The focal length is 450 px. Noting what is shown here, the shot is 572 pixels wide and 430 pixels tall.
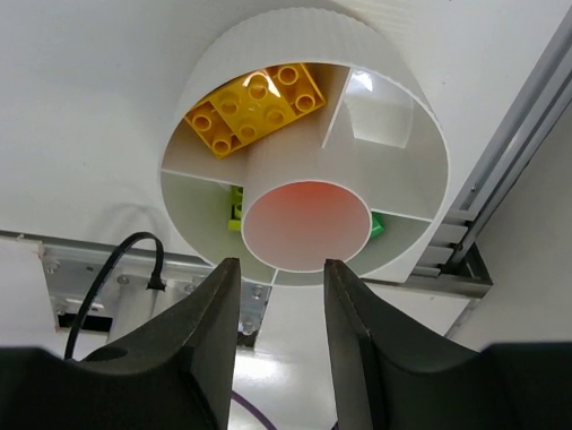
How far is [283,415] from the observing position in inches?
23.81

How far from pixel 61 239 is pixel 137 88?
17.0 centimetres

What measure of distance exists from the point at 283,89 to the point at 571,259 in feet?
0.855

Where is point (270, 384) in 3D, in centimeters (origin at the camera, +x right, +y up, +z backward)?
(-1.9, -20.5, -54.5)

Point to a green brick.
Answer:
(378, 225)

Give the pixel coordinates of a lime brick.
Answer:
(234, 208)

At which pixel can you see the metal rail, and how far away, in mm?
[553, 117], 341 mm

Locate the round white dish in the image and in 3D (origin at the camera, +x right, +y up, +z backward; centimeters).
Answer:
(293, 32), at (0.3, 8.4, -20.1)

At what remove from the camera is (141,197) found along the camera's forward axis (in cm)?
35.1

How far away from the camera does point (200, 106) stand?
8.34 inches

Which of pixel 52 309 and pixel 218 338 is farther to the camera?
pixel 52 309

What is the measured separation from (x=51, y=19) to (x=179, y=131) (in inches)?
4.64

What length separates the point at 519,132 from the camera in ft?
1.107

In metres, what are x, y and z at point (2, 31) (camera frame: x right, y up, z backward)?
(-0.169, 0.109, -0.260)

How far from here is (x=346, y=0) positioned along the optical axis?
0.824ft

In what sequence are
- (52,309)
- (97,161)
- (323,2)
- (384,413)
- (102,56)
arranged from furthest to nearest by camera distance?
(52,309), (97,161), (102,56), (323,2), (384,413)

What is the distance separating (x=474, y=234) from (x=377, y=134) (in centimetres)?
20.5

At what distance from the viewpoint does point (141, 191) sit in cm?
34.6

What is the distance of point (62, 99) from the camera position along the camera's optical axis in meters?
0.291

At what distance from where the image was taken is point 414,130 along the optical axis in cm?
27.4

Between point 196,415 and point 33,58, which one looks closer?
point 196,415
